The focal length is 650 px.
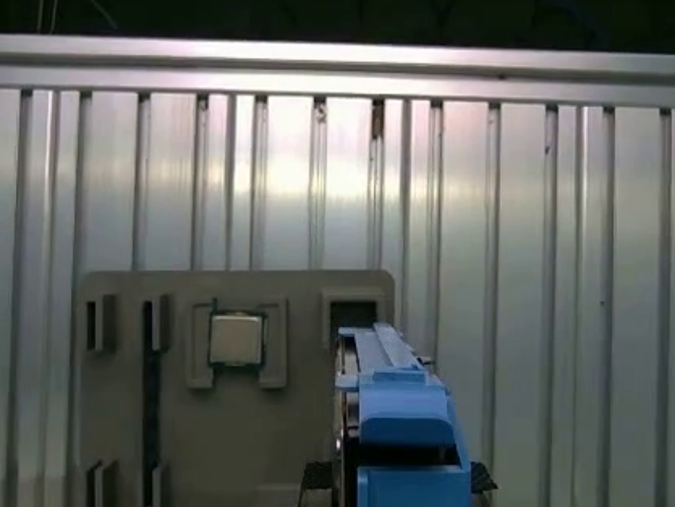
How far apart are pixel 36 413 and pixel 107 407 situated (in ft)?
0.173

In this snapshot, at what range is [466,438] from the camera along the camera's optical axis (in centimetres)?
43.3

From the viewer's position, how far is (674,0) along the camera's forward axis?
128.7cm

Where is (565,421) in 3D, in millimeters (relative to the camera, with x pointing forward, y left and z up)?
(436, -156, -115)

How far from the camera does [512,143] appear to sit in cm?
43.9

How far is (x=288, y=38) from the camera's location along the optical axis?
4.182ft

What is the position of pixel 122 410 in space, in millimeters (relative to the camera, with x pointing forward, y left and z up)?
(424, 141, -103)

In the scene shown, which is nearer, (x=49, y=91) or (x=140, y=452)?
(x=140, y=452)

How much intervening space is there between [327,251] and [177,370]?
126 mm

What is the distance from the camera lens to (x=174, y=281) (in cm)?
42.6

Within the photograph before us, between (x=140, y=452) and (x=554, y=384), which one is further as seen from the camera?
(x=554, y=384)

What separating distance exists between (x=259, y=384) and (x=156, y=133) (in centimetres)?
18.3

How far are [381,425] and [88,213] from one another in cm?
36.8

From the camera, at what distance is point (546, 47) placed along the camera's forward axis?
4.207 ft

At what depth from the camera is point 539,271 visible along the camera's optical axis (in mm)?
438

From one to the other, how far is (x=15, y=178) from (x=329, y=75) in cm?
22.6

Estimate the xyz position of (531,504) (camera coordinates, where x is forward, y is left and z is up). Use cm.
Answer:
(43.4, -13.2, -17.0)

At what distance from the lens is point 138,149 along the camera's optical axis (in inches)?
17.41

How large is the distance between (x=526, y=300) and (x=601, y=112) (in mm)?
140

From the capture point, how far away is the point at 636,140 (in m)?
0.440

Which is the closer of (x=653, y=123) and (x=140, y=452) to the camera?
(x=140, y=452)
